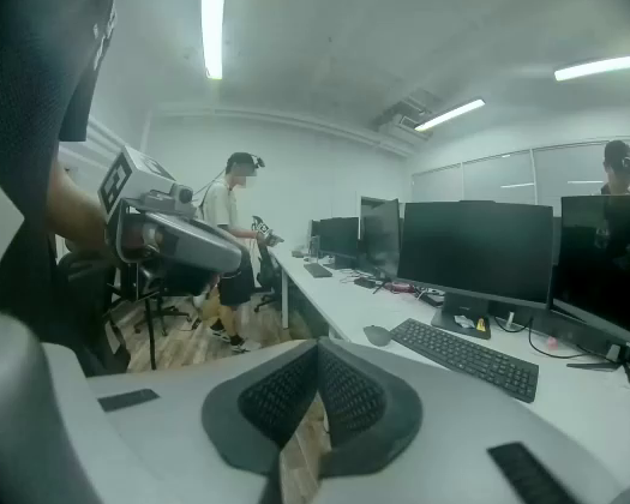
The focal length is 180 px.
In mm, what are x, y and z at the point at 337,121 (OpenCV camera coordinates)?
(392, -2291, 2765)

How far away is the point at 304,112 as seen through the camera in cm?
274.9

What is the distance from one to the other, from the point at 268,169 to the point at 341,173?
4.489 ft

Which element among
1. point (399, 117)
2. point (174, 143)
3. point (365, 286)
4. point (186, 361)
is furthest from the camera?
point (399, 117)

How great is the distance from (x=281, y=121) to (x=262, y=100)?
603mm

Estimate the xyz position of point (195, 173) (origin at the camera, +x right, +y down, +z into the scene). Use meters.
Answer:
(-1.879, -1.221, 2.414)

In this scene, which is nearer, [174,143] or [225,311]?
[225,311]

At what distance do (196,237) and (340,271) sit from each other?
4.353 ft

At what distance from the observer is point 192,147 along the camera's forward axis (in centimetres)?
233.6

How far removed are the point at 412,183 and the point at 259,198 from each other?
10.590ft

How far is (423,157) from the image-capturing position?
326.6 cm

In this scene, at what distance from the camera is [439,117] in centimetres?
199.8

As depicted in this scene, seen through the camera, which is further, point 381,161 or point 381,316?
point 381,161

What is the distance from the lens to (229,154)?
2566 millimetres

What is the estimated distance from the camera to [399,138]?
3267mm

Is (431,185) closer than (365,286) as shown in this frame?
No

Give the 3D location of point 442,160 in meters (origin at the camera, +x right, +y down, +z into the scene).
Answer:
(2.465, -1.784, 2.856)

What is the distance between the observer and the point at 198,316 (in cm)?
195.1

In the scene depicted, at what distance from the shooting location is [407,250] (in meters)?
0.659

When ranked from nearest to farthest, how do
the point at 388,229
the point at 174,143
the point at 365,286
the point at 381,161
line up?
the point at 388,229 → the point at 365,286 → the point at 174,143 → the point at 381,161

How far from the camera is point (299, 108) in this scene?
2.734 metres

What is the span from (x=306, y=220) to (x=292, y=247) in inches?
21.38

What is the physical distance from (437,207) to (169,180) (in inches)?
29.82
